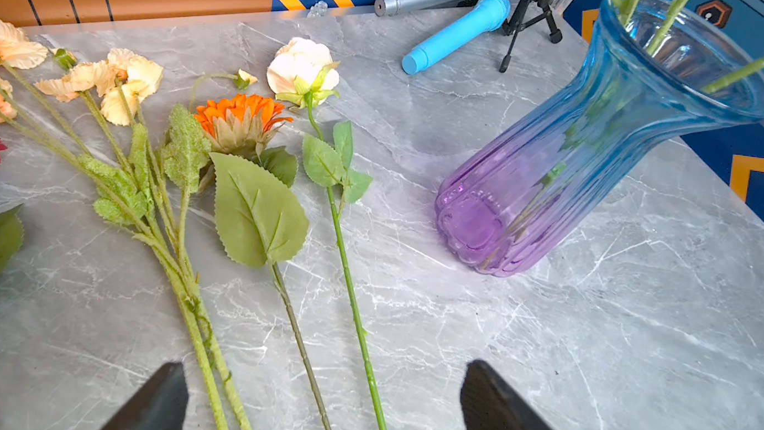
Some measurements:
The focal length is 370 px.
Prompt: As the wrist camera sees it, which direction, right or left, takes the gripper away from contact with the orange daisy?
Response: right

Prompt: For someone standing across from the camera and looking straight back at it, is the orange daisy to the left or right of the vase?
Response: right

Prompt: Imagine a barrier running down the right edge of the frame. Which would be nearer to it sideways, the white rose seen at (x=302, y=66) or the vase?
Response: the vase

